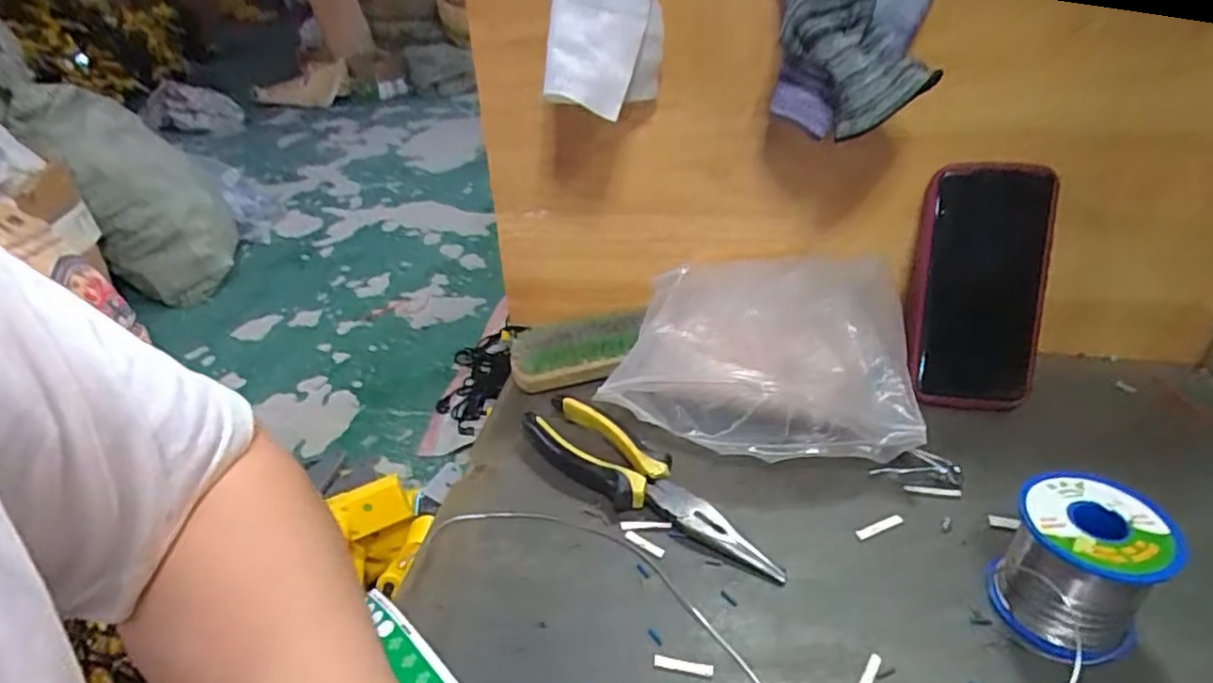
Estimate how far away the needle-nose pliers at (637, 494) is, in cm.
41.9
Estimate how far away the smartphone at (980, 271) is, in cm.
48.4
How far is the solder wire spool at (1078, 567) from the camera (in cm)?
33.1
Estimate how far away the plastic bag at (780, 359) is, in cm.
48.1
